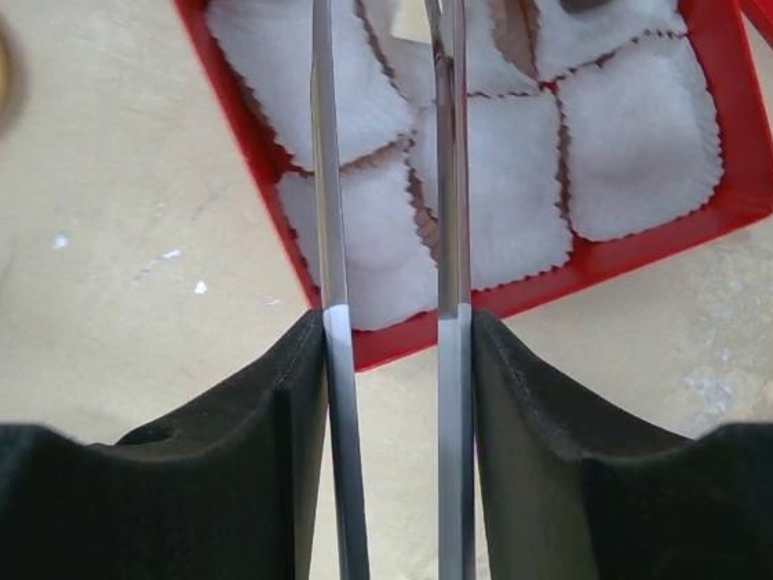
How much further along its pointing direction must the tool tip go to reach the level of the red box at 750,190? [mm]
104 millimetres.
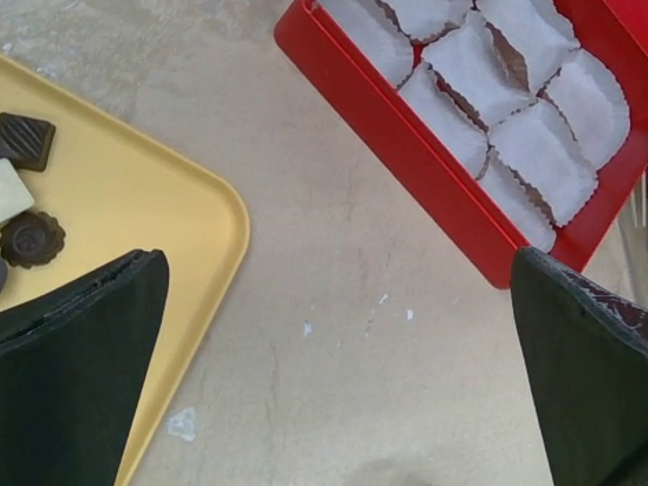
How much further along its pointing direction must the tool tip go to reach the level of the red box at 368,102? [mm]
188 millimetres.
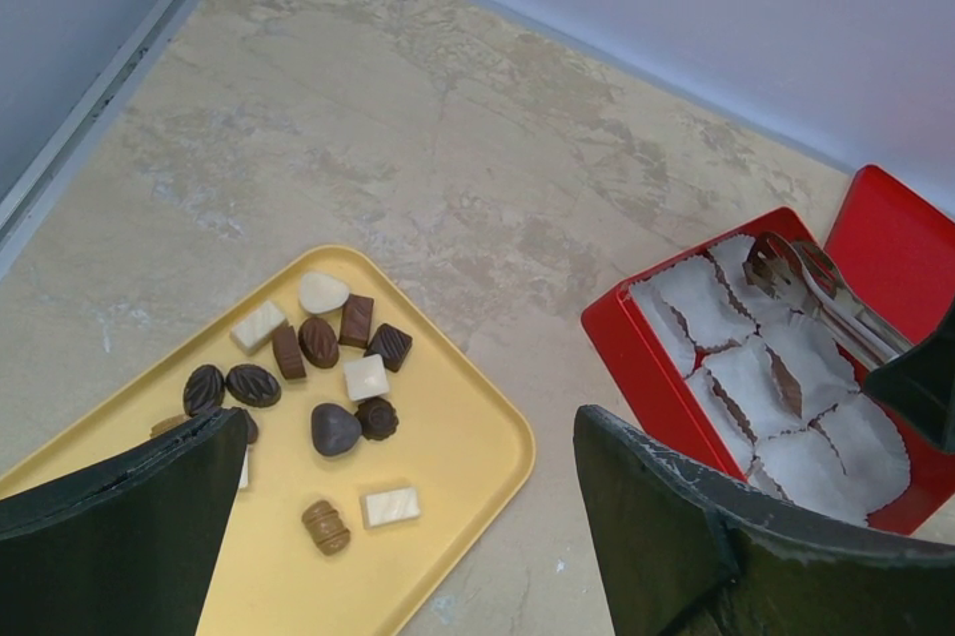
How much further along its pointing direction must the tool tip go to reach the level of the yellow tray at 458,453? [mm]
117 millimetres.
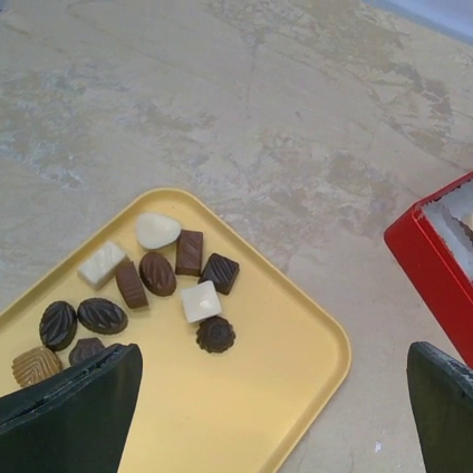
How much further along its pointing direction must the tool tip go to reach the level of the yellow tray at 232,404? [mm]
89 millimetres.
